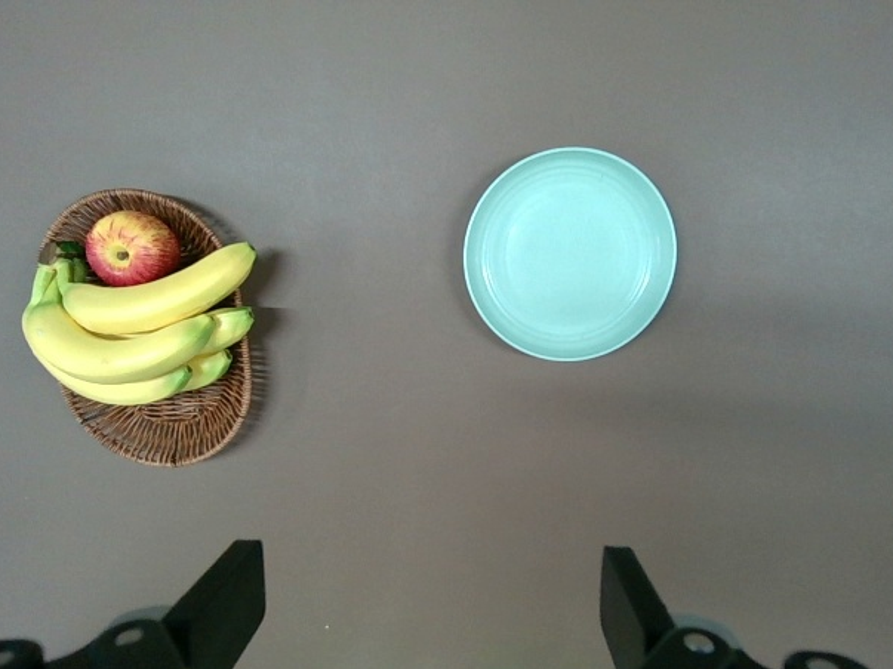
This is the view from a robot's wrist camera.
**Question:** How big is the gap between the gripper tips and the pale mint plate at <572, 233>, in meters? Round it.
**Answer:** 0.44 meters.

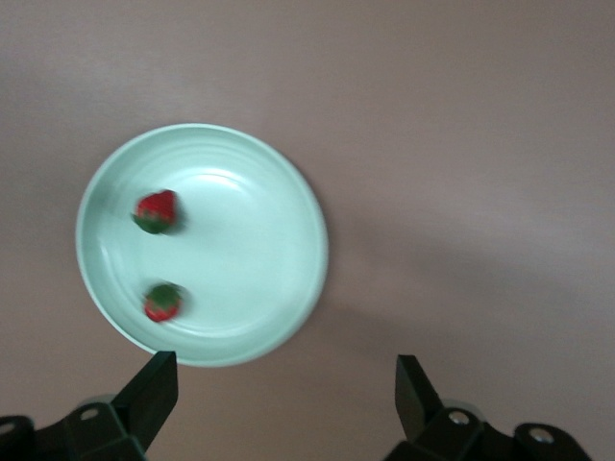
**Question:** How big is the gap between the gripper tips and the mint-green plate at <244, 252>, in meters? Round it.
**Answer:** 0.17 meters.

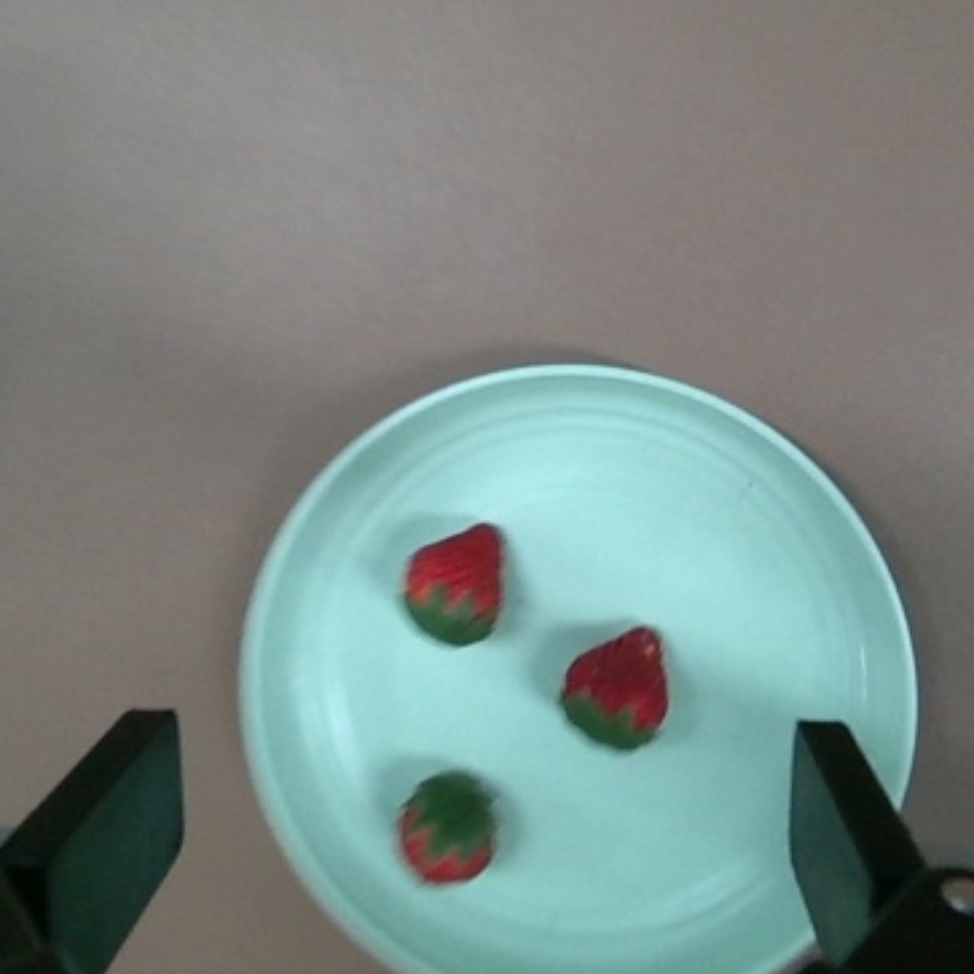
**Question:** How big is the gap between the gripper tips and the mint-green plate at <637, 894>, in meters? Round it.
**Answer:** 0.19 meters.

